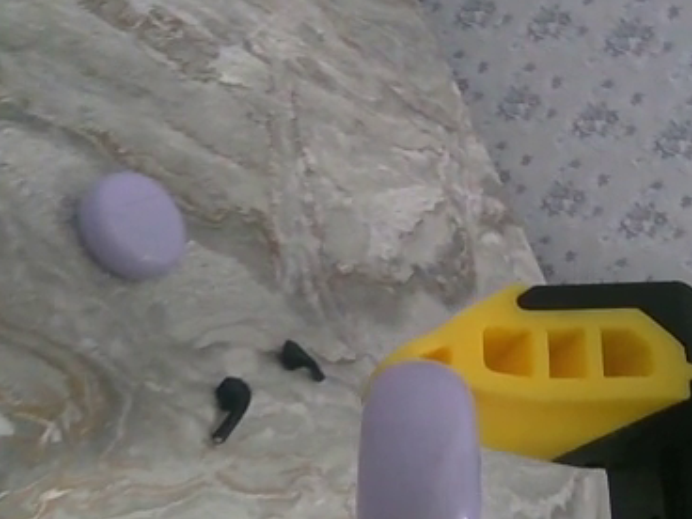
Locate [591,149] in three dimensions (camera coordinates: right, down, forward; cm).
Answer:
(26.3, -11.7, 78.9)

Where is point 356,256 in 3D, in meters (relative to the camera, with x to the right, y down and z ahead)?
(0.007, -0.002, 0.493)

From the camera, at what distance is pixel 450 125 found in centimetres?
72.4

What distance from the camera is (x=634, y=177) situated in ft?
2.51

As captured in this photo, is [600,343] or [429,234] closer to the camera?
[600,343]

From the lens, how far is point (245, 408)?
1.125 feet

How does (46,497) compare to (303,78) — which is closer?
(46,497)

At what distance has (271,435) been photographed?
0.36m

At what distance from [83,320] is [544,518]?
1.271 ft

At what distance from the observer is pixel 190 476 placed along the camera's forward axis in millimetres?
315

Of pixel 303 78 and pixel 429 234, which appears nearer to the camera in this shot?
pixel 303 78

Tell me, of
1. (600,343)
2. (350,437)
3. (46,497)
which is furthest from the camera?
(350,437)

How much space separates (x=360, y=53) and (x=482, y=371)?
533 mm

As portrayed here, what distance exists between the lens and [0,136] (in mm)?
317

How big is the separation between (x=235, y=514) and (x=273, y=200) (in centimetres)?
19.2

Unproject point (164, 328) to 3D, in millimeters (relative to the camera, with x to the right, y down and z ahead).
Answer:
(-83, 32, 340)

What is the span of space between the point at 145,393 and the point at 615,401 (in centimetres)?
23.1

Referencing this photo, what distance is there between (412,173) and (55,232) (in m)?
0.35

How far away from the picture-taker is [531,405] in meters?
0.14

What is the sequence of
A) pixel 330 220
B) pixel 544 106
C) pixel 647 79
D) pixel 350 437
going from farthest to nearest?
pixel 544 106, pixel 647 79, pixel 330 220, pixel 350 437

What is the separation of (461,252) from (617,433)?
480mm

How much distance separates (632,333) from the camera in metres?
0.13

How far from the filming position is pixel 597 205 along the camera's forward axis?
78.8 centimetres
